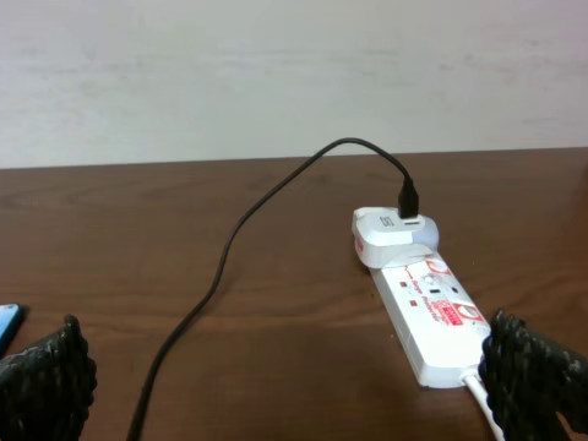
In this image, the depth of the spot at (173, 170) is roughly 58.5cm.
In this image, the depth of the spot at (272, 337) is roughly 31.6cm.
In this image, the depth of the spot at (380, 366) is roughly 29.3cm.
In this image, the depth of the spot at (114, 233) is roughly 44.2cm.
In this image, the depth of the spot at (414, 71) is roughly 57.6cm.
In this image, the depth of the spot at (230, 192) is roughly 52.7cm.
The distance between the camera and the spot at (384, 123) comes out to 61.2cm.
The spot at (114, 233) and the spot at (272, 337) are 23.8cm apart.
